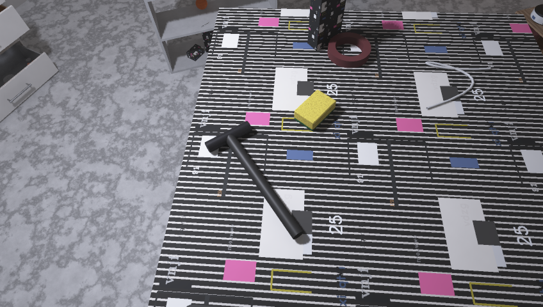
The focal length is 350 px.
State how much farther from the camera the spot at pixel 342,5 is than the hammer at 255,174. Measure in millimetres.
160
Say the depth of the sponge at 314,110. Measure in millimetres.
820
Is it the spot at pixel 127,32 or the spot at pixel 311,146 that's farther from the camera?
spot at pixel 127,32
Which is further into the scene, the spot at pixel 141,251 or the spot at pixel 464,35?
spot at pixel 141,251
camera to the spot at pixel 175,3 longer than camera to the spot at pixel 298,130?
yes
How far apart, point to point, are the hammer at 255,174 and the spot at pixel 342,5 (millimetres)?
502
